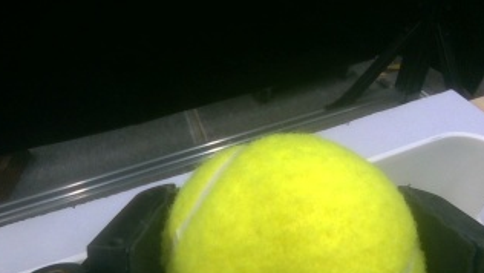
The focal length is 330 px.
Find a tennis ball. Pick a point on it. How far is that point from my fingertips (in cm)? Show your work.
Where the fingertips would meet: pixel (279, 201), depth: about 11.2 cm
Tennis ball: pixel (296, 269), depth: about 6.5 cm
Forward = object depth - fingertip depth = 6.5 - 11.2 = -4.7 cm
Right of the fingertips: about 0.0 cm
Down from the fingertips: about 1.0 cm
Straight-line distance = sqrt(forward^2 + right^2 + down^2) = sqrt((-4.7)^2 + 0.0^2 + 1.0^2) = 4.8 cm
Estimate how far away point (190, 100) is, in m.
1.117
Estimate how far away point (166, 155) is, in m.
1.248
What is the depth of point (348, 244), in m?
0.067
